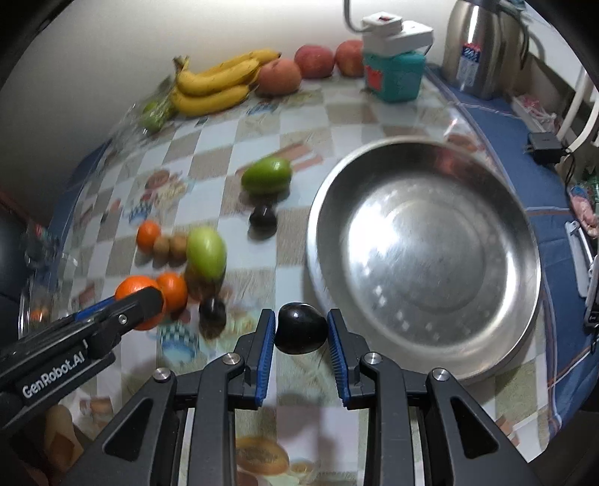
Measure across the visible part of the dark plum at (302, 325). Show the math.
True size: about 2.8 cm
Edge pixels: (298, 355), (306, 303)
Size in the image = sqrt((306 - 298)^2 + (355 - 303)^2) = 53 px
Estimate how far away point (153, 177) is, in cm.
29.7
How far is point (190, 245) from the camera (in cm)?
19.1
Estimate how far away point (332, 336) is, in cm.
10.2
